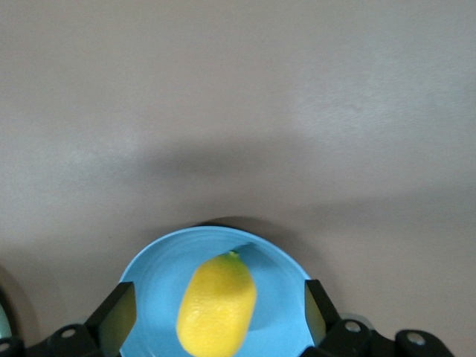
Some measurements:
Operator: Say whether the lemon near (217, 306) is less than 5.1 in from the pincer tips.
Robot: yes
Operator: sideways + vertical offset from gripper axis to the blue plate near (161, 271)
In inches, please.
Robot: It's 2.5 in left and 1.5 in down.
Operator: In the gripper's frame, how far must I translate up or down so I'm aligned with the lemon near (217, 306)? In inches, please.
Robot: It's 1.6 in down in the gripper's frame.
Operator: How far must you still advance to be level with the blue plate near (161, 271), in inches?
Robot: 4.1 in ahead.
